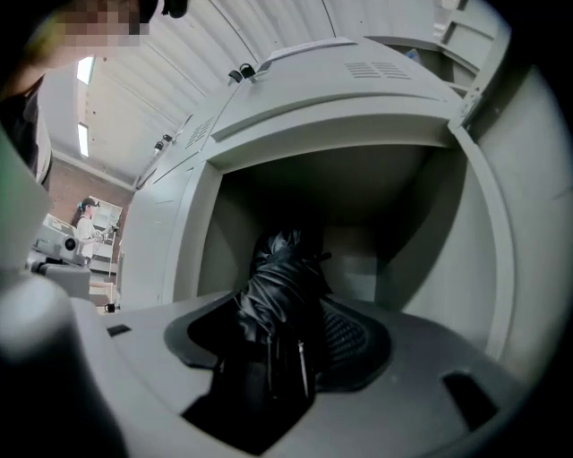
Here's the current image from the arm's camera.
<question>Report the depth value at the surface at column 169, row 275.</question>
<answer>0.115 m</answer>
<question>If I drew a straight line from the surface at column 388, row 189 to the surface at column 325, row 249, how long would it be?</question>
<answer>0.280 m</answer>
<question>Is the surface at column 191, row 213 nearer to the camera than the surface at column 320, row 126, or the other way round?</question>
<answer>the surface at column 320, row 126</answer>
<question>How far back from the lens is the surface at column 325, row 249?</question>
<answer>0.443 m</answer>
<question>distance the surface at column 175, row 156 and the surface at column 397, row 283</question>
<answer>0.531 m</answer>
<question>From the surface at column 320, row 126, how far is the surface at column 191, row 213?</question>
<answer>0.153 m</answer>
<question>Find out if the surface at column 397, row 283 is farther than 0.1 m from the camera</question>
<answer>yes</answer>
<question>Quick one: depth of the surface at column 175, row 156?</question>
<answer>0.225 m</answer>
